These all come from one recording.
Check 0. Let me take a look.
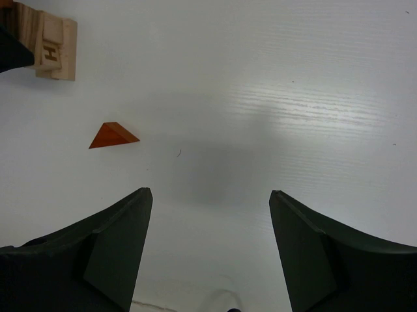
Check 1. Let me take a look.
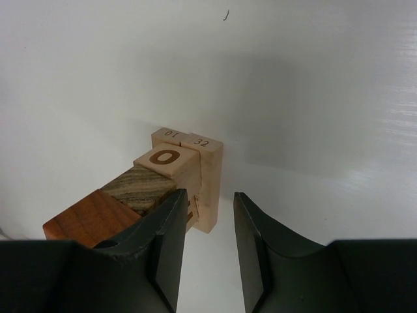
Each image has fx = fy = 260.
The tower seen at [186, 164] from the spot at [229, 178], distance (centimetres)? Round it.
approx 4cm
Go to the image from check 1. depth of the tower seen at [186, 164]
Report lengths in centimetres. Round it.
Estimated at 15cm.
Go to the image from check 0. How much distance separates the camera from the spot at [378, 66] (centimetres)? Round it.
Somewhere near 27cm.
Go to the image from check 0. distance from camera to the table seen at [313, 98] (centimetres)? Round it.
Looks like 29cm.
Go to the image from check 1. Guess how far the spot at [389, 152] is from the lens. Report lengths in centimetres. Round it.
The camera is 12cm from the spot at [389, 152].
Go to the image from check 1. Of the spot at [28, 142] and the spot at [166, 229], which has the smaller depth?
The spot at [166, 229] is in front.
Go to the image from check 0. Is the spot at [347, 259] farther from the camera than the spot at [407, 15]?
no
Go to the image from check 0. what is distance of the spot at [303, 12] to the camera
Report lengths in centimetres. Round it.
28cm.
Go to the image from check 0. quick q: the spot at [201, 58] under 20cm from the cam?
no
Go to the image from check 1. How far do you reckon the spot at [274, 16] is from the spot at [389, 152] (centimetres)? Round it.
roughly 9cm
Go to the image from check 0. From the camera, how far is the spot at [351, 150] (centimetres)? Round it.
Estimated at 29cm.
